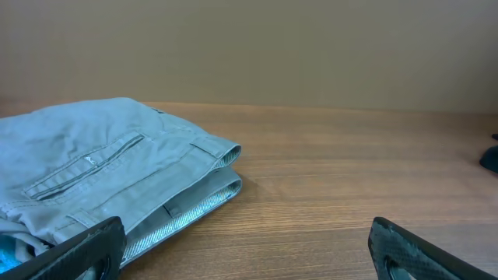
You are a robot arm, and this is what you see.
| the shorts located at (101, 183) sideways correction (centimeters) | left 15.7 |
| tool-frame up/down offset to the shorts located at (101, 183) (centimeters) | down 8.5 |
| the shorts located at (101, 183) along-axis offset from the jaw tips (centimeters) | 14.8 |
